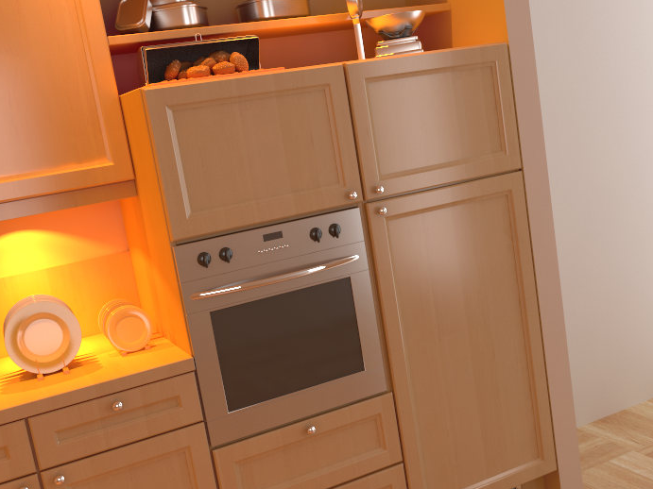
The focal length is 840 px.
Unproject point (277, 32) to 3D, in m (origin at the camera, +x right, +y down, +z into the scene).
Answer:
(-0.16, -0.71, 2.83)

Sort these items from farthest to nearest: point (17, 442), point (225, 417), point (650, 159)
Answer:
point (650, 159), point (225, 417), point (17, 442)

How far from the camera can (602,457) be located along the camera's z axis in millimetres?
3411

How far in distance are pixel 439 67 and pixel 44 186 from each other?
1.22m

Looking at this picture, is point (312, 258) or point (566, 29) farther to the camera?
point (566, 29)

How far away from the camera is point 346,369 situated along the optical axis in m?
2.54

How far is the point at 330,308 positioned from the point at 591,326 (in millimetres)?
1707

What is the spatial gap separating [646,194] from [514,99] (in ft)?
4.60

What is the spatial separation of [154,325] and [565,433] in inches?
58.0

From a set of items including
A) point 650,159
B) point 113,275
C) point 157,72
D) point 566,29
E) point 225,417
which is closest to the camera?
point 225,417

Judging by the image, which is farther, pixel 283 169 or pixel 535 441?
pixel 535 441

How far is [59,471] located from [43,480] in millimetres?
41

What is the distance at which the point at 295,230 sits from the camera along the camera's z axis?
2436 millimetres

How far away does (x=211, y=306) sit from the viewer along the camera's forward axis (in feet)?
7.70

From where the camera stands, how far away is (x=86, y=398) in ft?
7.28

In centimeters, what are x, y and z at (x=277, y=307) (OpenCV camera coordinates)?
(-14, 18, 243)

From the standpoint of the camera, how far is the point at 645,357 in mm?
3884

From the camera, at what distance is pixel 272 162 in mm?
2398

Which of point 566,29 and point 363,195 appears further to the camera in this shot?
point 566,29

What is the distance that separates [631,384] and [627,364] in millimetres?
102

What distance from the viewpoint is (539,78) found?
138 inches

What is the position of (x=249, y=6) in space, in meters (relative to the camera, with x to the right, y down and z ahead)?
(-0.25, -0.78, 2.75)

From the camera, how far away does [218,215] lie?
7.66 feet
